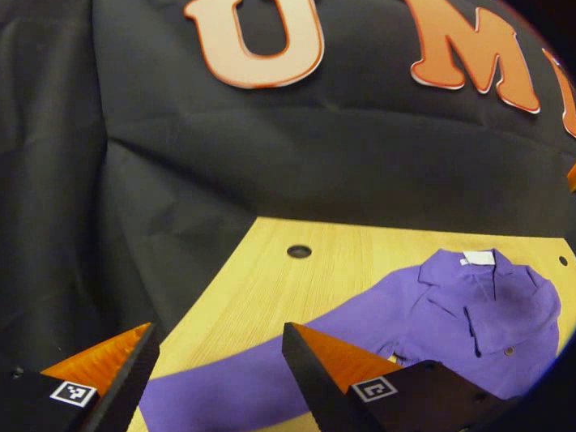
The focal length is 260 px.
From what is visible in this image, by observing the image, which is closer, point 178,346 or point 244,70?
point 178,346

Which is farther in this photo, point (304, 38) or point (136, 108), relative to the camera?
point (136, 108)

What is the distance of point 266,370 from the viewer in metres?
0.285

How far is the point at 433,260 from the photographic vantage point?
523mm

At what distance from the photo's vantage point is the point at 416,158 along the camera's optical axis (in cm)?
54.9

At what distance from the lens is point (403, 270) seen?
0.492m

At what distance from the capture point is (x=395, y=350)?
305 millimetres

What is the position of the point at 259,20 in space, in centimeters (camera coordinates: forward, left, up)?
(44.1, 2.2, 51.2)

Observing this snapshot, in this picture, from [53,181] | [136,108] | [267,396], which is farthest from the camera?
[136,108]

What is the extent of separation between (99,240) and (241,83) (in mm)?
652

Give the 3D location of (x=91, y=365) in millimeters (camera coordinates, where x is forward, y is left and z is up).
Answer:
(72, 80, -78)

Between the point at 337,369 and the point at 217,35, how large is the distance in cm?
71.2

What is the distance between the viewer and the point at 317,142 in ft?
1.941

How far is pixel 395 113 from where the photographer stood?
503 millimetres

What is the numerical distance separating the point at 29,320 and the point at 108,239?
39.5cm

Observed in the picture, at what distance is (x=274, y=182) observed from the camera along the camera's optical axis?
67.8cm

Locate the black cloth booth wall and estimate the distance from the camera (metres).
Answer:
(23, 186), 0.373 metres

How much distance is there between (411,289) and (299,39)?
61.1 cm
